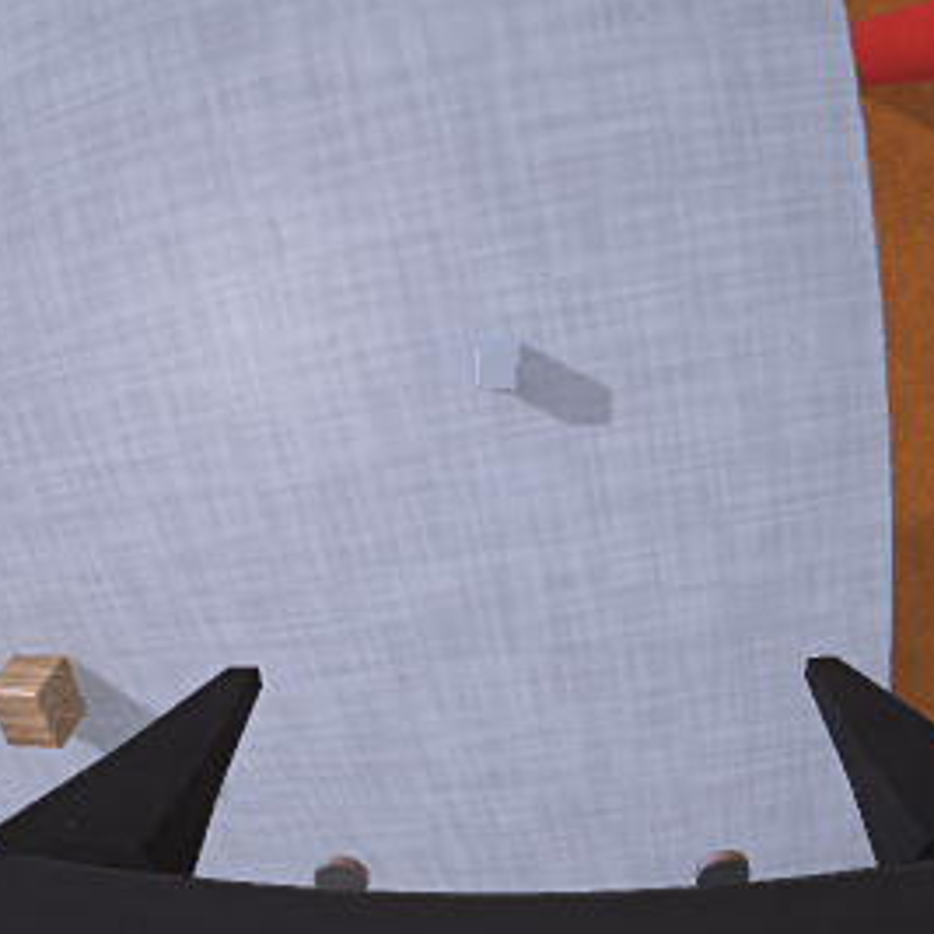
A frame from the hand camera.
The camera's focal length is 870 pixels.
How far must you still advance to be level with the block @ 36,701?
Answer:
214 millimeters.
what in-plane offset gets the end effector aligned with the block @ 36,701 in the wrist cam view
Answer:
254 millimeters to the left; 177 millimeters down.
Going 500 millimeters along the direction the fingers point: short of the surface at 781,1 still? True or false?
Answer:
False.
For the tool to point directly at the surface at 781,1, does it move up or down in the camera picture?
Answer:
Up.
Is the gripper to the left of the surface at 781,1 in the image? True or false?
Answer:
True.
